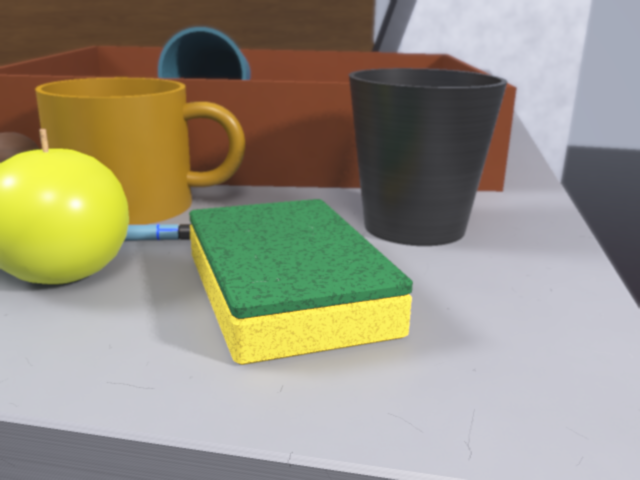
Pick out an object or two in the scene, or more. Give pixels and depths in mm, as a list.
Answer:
- cup [422, 149]: 324 mm
- sponge [295, 280]: 246 mm

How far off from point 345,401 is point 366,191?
16.6cm

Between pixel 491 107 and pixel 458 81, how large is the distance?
0.061 meters

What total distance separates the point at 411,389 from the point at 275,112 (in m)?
0.263

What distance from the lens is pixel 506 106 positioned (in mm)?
433

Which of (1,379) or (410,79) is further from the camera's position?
(410,79)

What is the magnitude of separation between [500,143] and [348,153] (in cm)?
10.8

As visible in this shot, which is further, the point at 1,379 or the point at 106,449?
the point at 1,379

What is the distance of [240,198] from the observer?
428mm

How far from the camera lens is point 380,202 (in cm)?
35.0

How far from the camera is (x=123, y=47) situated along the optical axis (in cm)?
66.5

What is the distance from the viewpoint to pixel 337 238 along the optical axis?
289 mm

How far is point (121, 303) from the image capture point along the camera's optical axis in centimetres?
28.1

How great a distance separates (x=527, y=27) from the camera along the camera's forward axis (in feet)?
5.163

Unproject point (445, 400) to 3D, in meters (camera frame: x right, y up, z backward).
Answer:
(0.044, -0.056, -0.218)

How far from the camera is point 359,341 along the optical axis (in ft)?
0.814

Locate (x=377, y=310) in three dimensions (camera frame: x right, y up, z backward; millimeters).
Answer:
(23, -28, -246)

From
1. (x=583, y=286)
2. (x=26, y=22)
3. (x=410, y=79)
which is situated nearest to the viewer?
(x=583, y=286)
